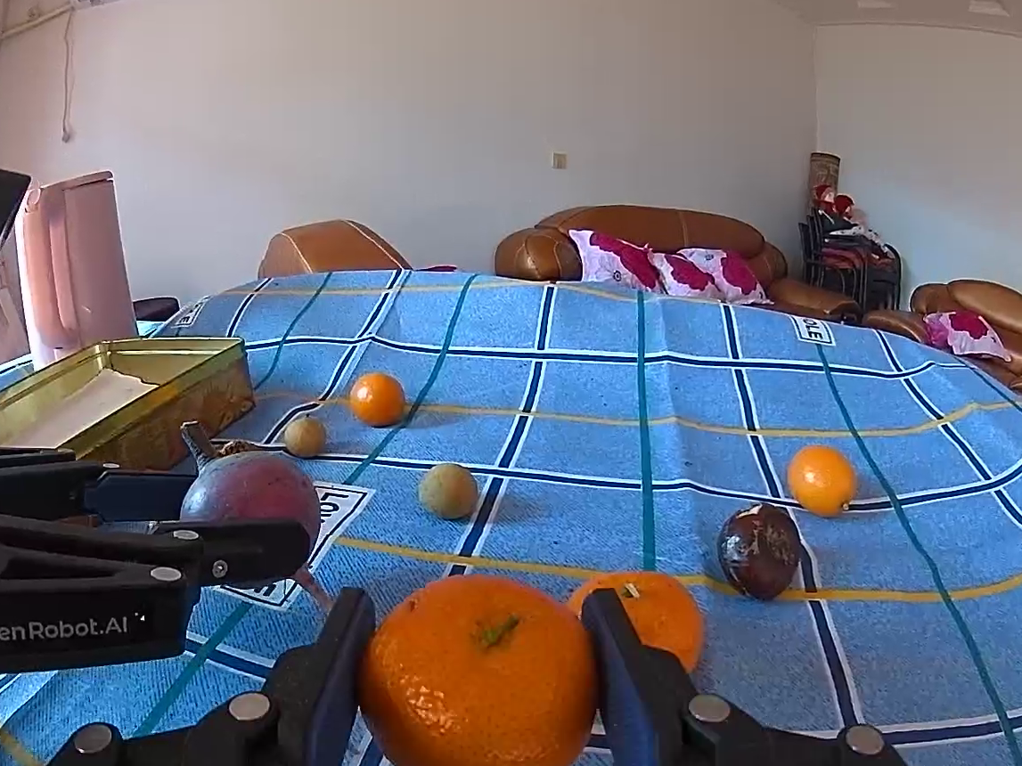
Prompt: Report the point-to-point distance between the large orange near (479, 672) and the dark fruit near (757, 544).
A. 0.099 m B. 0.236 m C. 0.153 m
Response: C

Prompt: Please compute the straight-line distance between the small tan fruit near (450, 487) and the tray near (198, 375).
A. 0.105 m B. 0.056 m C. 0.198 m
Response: C

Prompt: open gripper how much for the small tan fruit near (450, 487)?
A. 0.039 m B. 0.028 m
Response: B

